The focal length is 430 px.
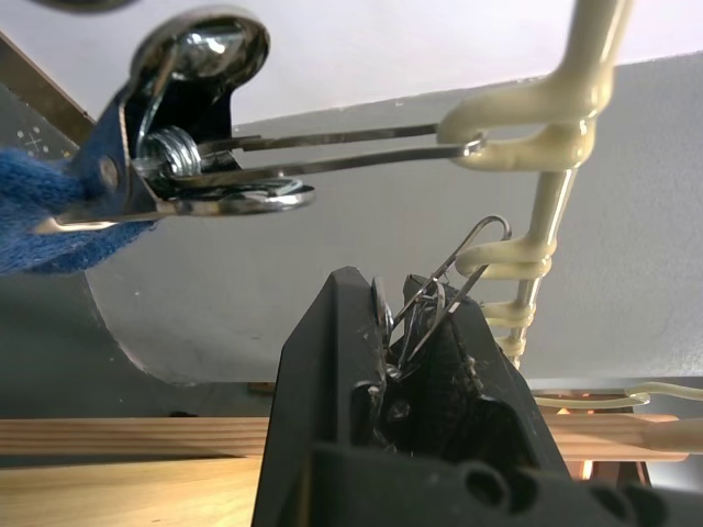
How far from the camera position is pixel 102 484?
0.29 meters

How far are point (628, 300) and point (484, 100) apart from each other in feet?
1.82

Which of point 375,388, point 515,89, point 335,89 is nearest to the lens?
point 375,388

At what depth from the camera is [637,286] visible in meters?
0.54

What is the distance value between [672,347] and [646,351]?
2.9 centimetres

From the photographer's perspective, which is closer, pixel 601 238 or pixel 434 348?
pixel 434 348

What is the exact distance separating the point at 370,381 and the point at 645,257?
0.60 metres

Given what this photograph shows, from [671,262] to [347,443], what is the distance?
2.000 feet

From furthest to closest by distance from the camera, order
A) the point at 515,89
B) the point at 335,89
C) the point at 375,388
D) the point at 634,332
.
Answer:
the point at 335,89 → the point at 634,332 → the point at 515,89 → the point at 375,388

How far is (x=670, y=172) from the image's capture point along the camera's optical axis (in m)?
0.55

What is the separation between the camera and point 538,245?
0.12m

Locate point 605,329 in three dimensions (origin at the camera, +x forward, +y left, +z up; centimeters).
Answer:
(54.0, -31.8, -8.0)

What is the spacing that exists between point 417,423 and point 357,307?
2.3 cm

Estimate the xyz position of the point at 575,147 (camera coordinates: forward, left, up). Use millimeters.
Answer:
(89, -46, 25)

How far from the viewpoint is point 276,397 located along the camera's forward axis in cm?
6.8

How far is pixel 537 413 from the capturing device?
0.07m

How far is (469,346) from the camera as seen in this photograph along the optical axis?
7.3 centimetres

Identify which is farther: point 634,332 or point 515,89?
point 634,332

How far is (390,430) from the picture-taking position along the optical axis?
0.07 metres

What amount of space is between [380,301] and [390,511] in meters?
0.04

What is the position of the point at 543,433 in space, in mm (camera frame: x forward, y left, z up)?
(63, -28, -24)

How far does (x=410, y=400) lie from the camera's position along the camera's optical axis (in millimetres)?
78

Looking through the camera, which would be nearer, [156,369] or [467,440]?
[467,440]
